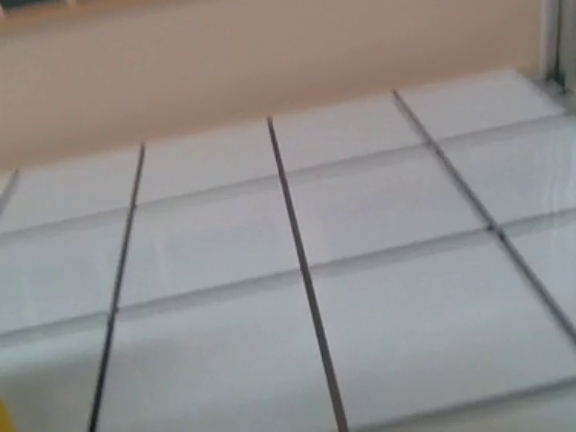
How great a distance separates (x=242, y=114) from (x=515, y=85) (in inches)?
8.31

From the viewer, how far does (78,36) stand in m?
0.450

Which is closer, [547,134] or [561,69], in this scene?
[547,134]

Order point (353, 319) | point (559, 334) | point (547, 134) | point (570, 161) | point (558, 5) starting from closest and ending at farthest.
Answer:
1. point (559, 334)
2. point (353, 319)
3. point (570, 161)
4. point (547, 134)
5. point (558, 5)

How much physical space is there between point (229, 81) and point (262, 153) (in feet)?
0.291

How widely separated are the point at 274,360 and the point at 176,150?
23.4 centimetres

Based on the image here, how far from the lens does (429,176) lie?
360 mm

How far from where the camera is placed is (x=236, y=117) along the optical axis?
1.603 ft

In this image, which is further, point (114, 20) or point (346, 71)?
point (346, 71)

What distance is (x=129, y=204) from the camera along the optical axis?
39.6 cm

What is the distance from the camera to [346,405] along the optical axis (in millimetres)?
235

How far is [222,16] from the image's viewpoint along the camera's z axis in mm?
454

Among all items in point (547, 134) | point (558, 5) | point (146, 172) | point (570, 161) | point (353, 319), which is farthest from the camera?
point (558, 5)

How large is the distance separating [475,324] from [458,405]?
0.044m

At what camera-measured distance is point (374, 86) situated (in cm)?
49.1

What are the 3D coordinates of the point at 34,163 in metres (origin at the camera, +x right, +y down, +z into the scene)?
(-0.200, -0.042, 0.477)

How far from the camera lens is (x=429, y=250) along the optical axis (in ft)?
0.993

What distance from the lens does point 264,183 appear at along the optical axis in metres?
0.388

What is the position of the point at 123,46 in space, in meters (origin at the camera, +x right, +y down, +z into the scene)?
(-0.125, -0.128, 0.457)

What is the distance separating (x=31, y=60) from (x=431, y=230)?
0.327 m

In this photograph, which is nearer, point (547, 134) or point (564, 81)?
point (547, 134)

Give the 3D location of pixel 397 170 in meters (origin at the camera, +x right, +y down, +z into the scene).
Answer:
(0.067, -0.028, 0.372)

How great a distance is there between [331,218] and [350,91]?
18.1 cm
